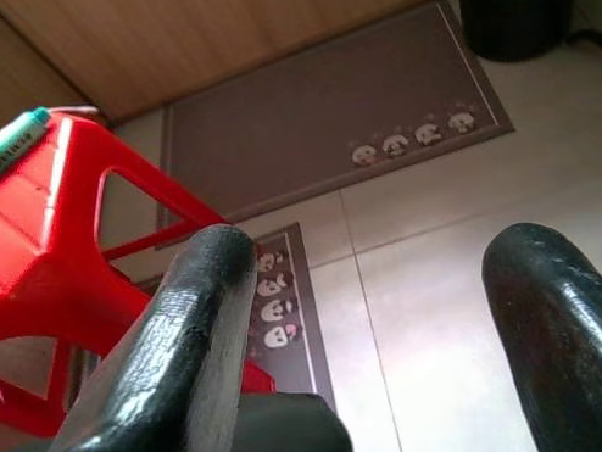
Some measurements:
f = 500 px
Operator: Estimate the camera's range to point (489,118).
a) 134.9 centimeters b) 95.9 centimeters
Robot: b) 95.9 centimeters
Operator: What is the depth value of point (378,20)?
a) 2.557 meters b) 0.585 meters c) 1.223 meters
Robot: c) 1.223 meters
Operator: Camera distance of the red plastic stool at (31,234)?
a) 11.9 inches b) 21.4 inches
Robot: b) 21.4 inches
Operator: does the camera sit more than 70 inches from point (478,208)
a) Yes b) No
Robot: b) No
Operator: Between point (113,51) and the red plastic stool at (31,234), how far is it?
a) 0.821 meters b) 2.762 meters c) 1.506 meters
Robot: a) 0.821 meters
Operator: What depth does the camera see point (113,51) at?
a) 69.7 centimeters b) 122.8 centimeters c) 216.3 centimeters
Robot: b) 122.8 centimeters
